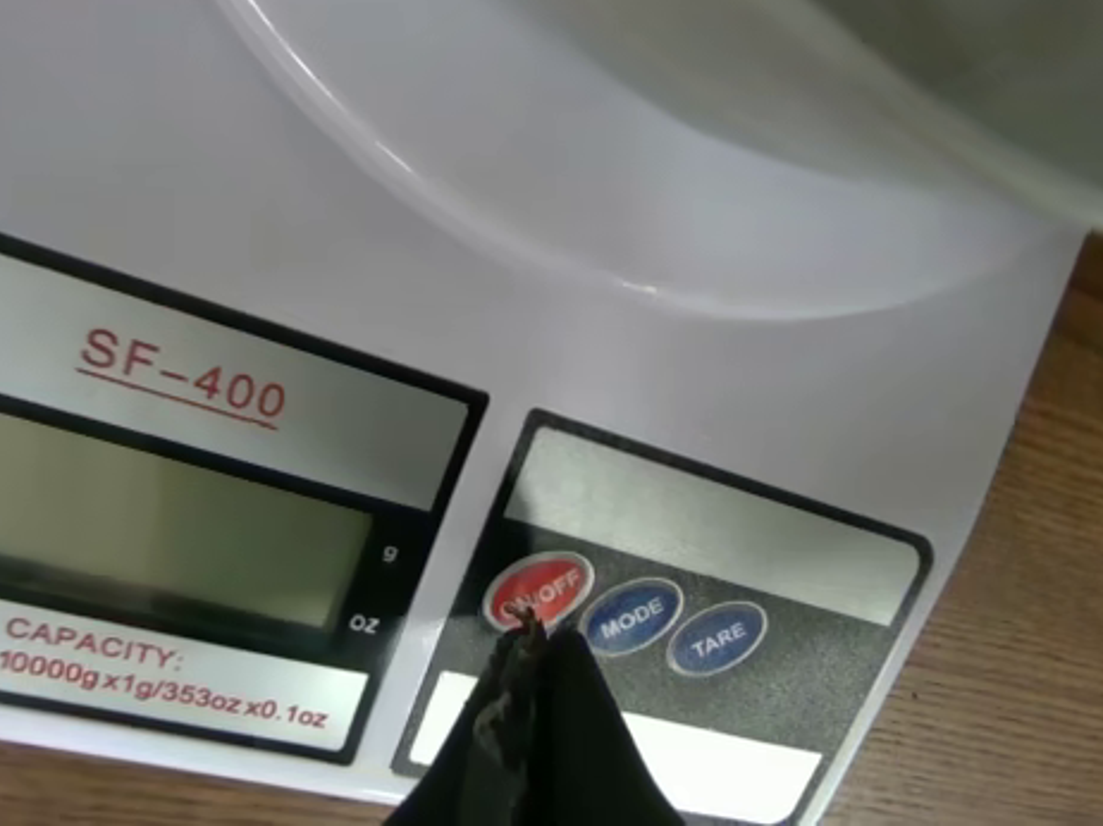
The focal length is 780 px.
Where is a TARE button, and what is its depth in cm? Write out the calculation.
Position in the image: (717, 636)
Edge pixels: (669, 658), (764, 620)
Apparent size = sqrt((764 - 669)^2 + (658 - 620)^2) = 102 px
Actual size: about 1.5 cm
Distance from the camera = focal length * actual size / apparent size = 780 * 1.5 / 102 = 11.5 cm
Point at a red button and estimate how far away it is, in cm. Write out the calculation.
Position in the image: (547, 583)
Edge pixels: (486, 595), (590, 583)
Apparent size = sqrt((590 - 486)^2 + (595 - 583)^2) = 105 px
Actual size: about 1.4 cm
Distance from the camera = focal length * actual size / apparent size = 780 * 1.4 / 105 = 10.4 cm
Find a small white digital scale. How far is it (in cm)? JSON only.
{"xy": [218, 430], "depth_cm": 9.2}
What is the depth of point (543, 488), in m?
0.102
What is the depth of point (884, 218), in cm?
9.0
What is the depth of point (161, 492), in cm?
9.2
